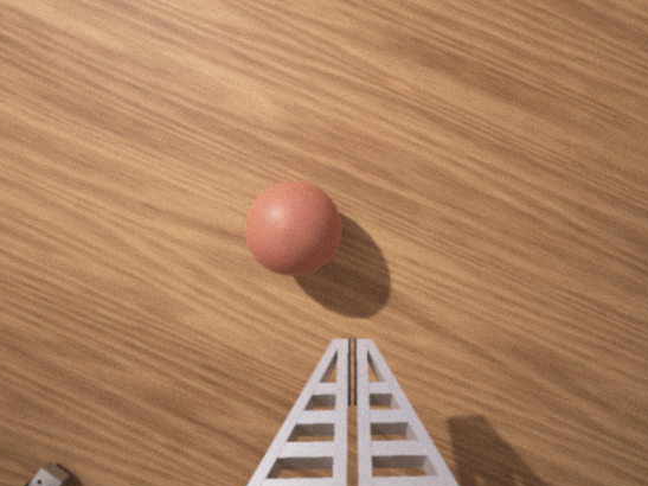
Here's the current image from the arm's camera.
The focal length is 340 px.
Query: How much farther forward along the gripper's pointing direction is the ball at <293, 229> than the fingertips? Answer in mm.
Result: Approx. 35 mm.
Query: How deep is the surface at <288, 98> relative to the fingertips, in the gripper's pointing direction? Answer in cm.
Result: 10.3 cm or so.
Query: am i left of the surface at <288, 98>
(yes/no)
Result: No
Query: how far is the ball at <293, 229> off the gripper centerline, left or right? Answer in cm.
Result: My estimate is 2.1 cm left.
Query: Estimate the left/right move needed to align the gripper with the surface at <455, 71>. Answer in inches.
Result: 2.0 in right, more or less.
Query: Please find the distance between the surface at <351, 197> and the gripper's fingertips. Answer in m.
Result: About 0.076 m straight-line.
